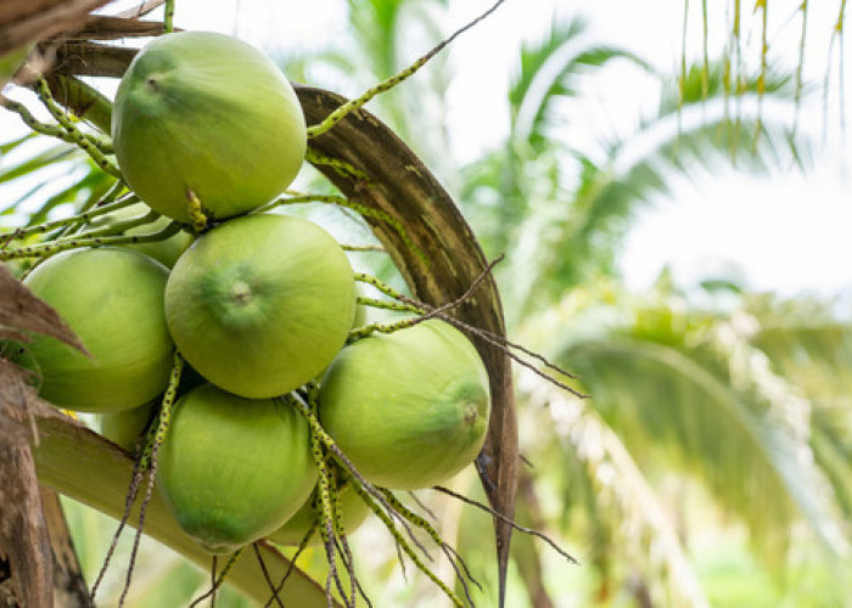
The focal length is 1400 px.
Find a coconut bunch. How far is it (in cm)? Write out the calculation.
Pixel: (245, 316)
Endpoints: (124, 76), (351, 528)
Apparent span = √((351 - 124)² + (528 - 76)²) = 506 px
True span ≈ 45.1 cm
Depth = focal length · true span / apparent span = 1400 · 45.1 / 506 = 124.8 cm
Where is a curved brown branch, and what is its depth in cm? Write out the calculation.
Pixel: (435, 276)
Endpoints: (332, 94), (504, 579)
Apparent span = √((504 - 332)² + (579 - 94)²) = 515 px
True span ≈ 53.1 cm
Depth = focal length · true span / apparent span = 1400 · 53.1 / 515 = 144.3 cm
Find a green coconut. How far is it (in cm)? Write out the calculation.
Pixel: (207, 127)
Endpoints: (122, 83), (297, 170)
Apparent span = √((297 - 122)² + (170 - 83)²) = 195 px
True span ≈ 17.1 cm
Depth = focal length · true span / apparent span = 1400 · 17.1 / 195 = 122.8 cm
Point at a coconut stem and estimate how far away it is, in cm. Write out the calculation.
Pixel: (152, 465)
Endpoints: (121, 606), (177, 353)
Apparent span = √((177 - 121)² + (606 - 353)²) = 259 px
True span ≈ 23.1 cm
Depth = focal length · true span / apparent span = 1400 · 23.1 / 259 = 124.9 cm
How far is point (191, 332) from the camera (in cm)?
122.7
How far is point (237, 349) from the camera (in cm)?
121.5
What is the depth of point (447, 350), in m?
1.339
